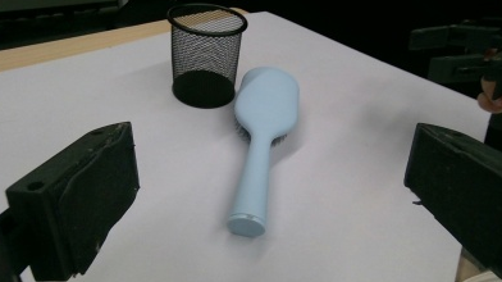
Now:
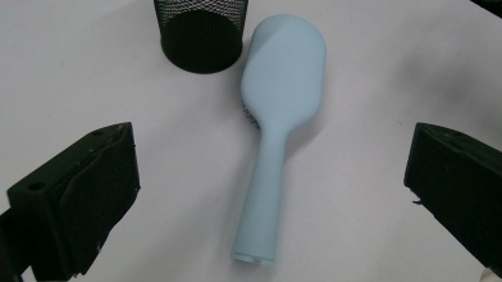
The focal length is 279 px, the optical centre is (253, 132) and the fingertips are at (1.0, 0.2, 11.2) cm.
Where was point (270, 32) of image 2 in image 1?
[256, 74]
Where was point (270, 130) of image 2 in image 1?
[258, 135]
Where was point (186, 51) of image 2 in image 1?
[192, 89]
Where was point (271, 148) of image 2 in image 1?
[259, 145]
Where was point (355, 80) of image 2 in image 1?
[326, 117]
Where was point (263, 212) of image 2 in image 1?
[254, 185]
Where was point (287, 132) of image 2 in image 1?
[272, 137]
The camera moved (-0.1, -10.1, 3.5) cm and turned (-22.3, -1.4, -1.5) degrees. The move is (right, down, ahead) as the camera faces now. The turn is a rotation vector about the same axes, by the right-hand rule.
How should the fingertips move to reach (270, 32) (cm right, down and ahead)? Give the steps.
Match in image 1: (256, 74)
Lens distortion: small
With the camera's turn undone = (256, 74) rotated by (22.3, 1.4, 1.5) degrees = (267, -56)
Shift in y = -56 − 32 = -88 px
Pixels from centre = -56 − 132 = -188 px
Depth = (focal length × move down − pixels from centre × move ahead) ÷ shift = (279 × (-10.1) − (-188) × 3.5) ÷ (-88) = (-2817.9 − (-658)) ÷ (-88) = -2159.9 ÷ (-88) = 24.5 cm
Right of the camera = (x − centre x) × depth ÷ focal length = (270 − 253) × 24.5 ÷ 279 = 1.5 cm
Down from the camera = (y − centre y) × depth ÷ focal length = (32 − 132) × 24.5 ÷ 279 = -8.8 cm
From the fingertips = (right, down, depth) − fingertips = (1.5, -8.8, 24.5) − (1.0, 0.2, 11.2) = (0.5, -9.0, 13.3) cm
Between the fingers? no
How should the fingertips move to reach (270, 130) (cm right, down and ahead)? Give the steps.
Match in image 1: (258, 135)
Lens distortion: small
With the camera's turn undone = (258, 135) rotated by (22.3, 1.4, 1.5) degrees = (267, 21)
Shift in y = 21 − 130 = -109 px
Pixels from centre = 21 − 132 = -111 px
Depth = (focal length × move down − pixels from centre × move ahead) ÷ shift = (279 × (-10.1) − (-111) × 3.5) ÷ (-109) = (-2817.9 − (-388.5)) ÷ (-109) = -2429.4 ÷ (-109) = 22.3 cm
Right of the camera = (x − centre x) × depth ÷ focal length = (270 − 253) × 22.3 ÷ 279 = 1.4 cm
Down from the camera = (y − centre y) × depth ÷ focal length = (130 − 132) × 22.3 ÷ 279 = -0.2 cm
From the fingertips = (right, down, depth) − fingertips = (1.4, -0.2, 22.3) − (1.0, 0.2, 11.2) = (0.4, -0.4, 11.1) cm
Between the fingers? no
